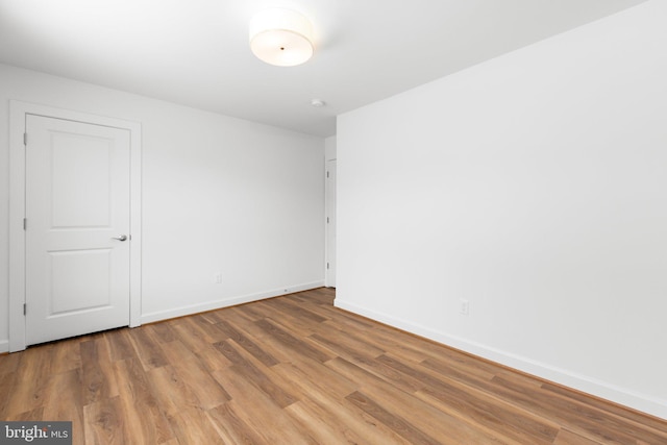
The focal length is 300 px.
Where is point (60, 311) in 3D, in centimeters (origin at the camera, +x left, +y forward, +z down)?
(259, 282, 84)

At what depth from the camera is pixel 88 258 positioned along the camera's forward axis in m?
2.94

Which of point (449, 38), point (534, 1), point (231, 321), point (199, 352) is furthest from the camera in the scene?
point (231, 321)

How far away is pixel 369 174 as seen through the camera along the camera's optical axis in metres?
3.50

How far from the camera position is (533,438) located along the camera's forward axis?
1.61 m

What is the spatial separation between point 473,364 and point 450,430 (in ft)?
2.96

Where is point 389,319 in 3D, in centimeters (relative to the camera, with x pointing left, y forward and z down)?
(-61, 325, 107)

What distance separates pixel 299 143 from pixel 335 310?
259 cm

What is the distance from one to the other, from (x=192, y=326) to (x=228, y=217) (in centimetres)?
140

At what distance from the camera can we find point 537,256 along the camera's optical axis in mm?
2230

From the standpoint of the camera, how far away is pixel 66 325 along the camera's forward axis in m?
2.84

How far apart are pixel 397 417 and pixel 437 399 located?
35cm

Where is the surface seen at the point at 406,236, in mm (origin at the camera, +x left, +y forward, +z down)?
(-773, 3113, 143)

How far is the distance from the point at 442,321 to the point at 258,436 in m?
1.88

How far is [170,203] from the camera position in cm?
345

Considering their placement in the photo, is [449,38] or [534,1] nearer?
[534,1]

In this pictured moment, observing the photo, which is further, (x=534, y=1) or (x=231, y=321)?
(x=231, y=321)

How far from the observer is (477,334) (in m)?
2.55

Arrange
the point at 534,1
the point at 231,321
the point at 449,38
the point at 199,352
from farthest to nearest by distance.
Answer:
the point at 231,321, the point at 199,352, the point at 449,38, the point at 534,1

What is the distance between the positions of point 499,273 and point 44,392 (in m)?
3.41

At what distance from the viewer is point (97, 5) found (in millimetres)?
1844

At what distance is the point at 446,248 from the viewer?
2775 mm

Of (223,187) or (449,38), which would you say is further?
(223,187)
